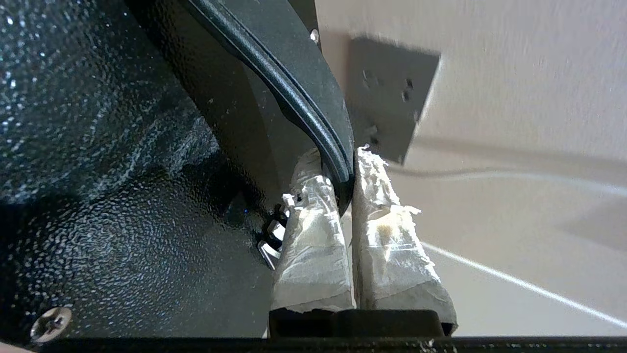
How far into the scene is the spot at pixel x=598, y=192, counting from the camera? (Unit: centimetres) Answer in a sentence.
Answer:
The spot at pixel x=598, y=192 appears at a camera distance of 34.1 centimetres.
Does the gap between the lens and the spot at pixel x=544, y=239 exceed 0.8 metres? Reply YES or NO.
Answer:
NO
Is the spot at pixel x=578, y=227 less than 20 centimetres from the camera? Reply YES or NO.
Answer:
NO
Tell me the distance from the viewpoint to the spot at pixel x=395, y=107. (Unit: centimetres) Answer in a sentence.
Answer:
From where the picture was taken, the spot at pixel x=395, y=107 is about 36.8 centimetres away.
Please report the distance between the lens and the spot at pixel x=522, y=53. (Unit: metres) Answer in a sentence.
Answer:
The camera sees the spot at pixel x=522, y=53 at a depth of 0.264 metres.
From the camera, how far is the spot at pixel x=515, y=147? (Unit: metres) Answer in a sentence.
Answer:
The distance between the lens and the spot at pixel x=515, y=147 is 0.344 metres.
